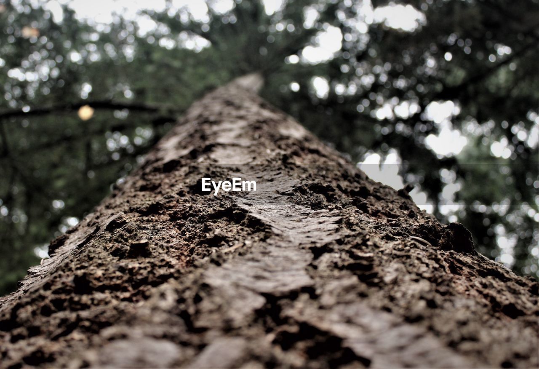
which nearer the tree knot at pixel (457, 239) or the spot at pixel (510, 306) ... The spot at pixel (510, 306)
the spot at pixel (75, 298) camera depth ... 0.286 metres
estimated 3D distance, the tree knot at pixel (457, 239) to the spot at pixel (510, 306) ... 0.085 metres
